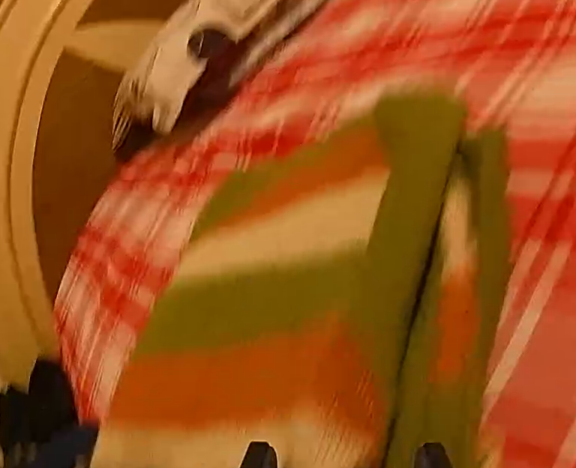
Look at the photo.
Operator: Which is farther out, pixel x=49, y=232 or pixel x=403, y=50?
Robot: Pixel x=49, y=232, by depth.
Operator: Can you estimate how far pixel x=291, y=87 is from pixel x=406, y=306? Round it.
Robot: I get 43 centimetres.
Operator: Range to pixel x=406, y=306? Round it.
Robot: Estimated at 16 centimetres.
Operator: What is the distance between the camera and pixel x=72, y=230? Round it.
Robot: About 89 centimetres from the camera.
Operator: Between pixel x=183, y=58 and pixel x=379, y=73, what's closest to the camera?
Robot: Pixel x=379, y=73 sits closer.
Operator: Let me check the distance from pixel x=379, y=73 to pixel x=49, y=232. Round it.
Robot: That's roughly 75 centimetres.
